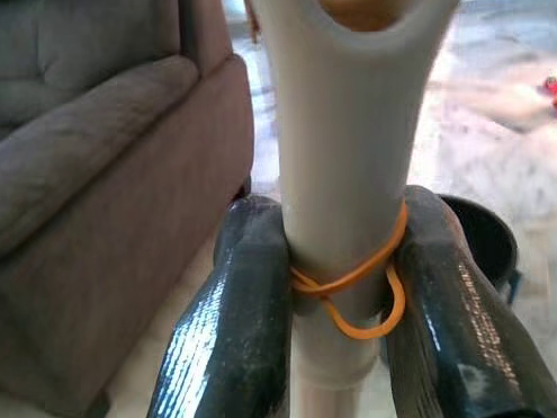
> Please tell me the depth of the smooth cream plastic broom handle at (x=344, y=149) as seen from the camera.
Around 0.064 m.
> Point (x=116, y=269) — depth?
Around 0.932 m.
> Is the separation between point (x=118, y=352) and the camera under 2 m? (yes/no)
Yes.
